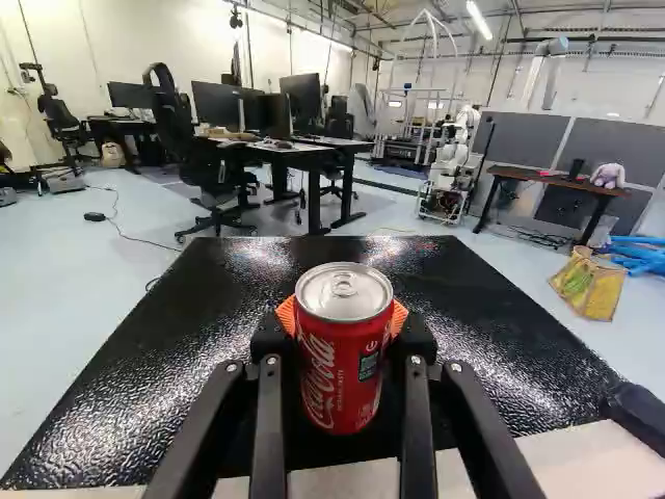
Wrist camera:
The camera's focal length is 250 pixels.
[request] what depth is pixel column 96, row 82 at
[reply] 398cm
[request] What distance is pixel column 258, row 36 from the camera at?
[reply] 524cm
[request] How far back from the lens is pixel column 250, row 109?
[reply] 240cm
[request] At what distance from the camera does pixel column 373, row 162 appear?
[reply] 611cm
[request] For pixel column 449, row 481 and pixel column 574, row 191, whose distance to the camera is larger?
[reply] pixel column 574, row 191
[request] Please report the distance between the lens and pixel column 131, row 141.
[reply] 423cm
